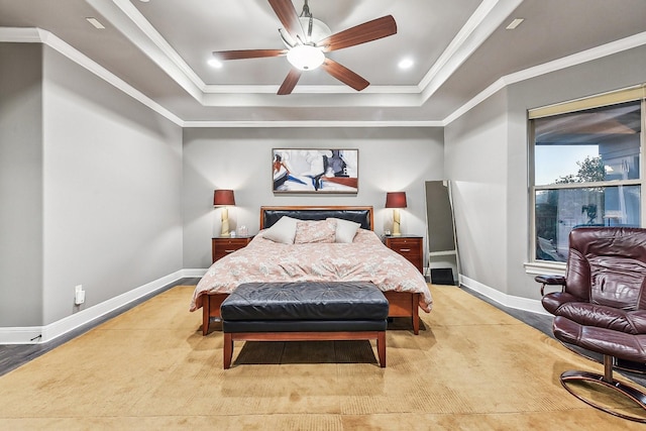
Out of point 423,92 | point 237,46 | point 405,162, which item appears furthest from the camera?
point 405,162

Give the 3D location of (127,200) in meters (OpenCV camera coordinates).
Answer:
(-2.59, -0.20, 3.93)

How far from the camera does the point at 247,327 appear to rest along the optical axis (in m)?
2.28

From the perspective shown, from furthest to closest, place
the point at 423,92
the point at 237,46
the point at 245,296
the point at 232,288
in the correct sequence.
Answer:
the point at 423,92
the point at 237,46
the point at 232,288
the point at 245,296

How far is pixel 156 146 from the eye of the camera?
459cm

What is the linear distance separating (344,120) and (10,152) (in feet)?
14.1

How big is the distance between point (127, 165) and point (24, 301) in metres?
1.90

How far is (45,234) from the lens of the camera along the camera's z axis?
2.76m

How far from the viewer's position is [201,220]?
5.43 meters

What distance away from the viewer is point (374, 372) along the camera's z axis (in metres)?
2.23

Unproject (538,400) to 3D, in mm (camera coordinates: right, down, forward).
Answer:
(1393, 1194, 1917)

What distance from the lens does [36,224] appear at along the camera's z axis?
274cm

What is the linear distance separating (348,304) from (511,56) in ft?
10.3

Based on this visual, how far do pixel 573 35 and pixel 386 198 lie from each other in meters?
3.17

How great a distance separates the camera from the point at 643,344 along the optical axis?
5.74 ft

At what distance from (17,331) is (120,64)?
288cm

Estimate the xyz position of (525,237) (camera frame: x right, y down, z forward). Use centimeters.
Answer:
(248, 27, 364)

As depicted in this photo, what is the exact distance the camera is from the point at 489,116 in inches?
160

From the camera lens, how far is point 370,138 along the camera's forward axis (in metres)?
5.45

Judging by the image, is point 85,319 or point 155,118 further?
point 155,118

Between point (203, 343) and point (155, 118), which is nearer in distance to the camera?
point (203, 343)

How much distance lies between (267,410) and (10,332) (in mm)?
2672
